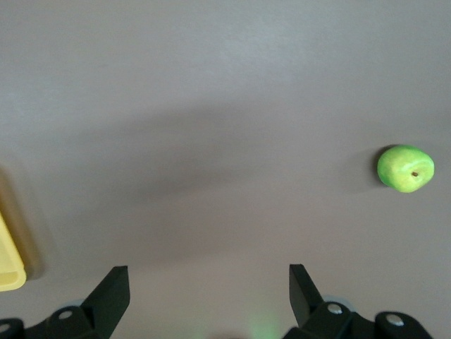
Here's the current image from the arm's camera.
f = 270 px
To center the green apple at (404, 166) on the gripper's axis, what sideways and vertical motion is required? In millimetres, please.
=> right: 309 mm; up: 33 mm
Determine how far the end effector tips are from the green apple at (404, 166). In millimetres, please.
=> approx 424 mm
